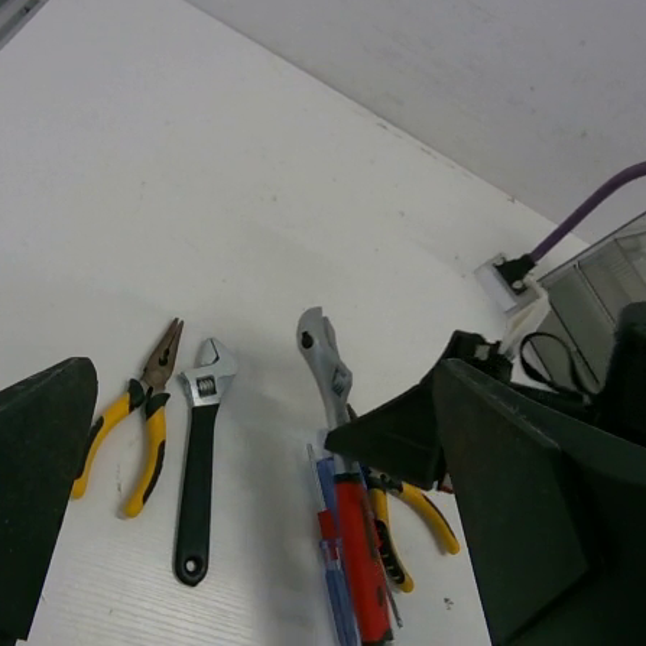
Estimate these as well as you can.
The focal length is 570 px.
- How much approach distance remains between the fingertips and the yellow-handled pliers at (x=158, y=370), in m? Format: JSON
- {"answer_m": 0.159}
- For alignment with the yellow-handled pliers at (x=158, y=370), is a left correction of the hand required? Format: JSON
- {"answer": true}
